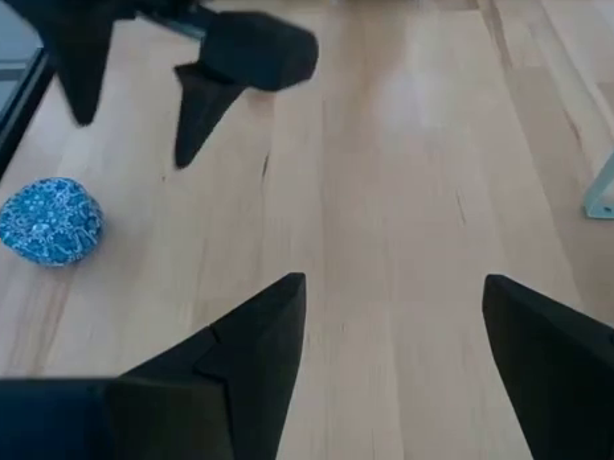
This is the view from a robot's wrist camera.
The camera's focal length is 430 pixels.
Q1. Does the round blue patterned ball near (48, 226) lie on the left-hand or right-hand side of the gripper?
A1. left

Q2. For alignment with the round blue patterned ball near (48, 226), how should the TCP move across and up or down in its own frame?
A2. left by 22.8 cm, down by 5.3 cm

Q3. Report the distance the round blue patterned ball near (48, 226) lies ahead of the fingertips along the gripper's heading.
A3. approximately 18.0 cm

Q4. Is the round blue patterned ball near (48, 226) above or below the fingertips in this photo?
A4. above

